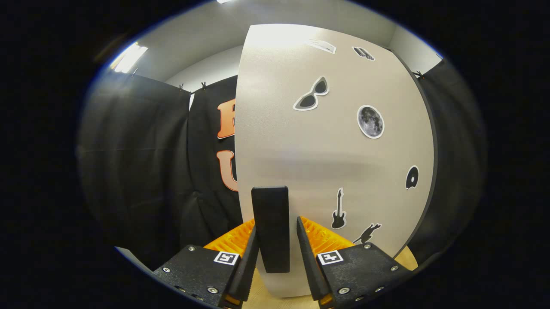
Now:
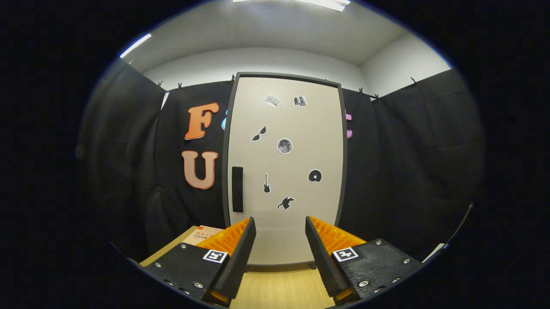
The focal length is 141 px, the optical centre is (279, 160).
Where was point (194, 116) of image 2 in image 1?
[225, 112]
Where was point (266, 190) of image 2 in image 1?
[334, 218]
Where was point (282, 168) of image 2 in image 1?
[368, 172]
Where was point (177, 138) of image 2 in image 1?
[210, 138]
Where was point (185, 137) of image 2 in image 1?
[218, 136]
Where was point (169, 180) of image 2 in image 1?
[205, 185]
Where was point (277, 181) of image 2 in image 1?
[357, 198]
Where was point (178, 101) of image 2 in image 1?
[206, 101]
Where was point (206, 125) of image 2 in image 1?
hidden
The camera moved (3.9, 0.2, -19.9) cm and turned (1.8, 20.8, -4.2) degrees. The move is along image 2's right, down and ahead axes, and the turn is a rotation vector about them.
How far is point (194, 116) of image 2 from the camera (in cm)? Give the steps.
Same point in image 1: (225, 112)
Lens distortion: too large to triangulate
Depth by eye ≈ 83.6 cm
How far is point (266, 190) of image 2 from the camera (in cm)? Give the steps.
Same point in image 1: (334, 218)
Lens distortion: too large to triangulate
Depth by eye ≈ 37.4 cm
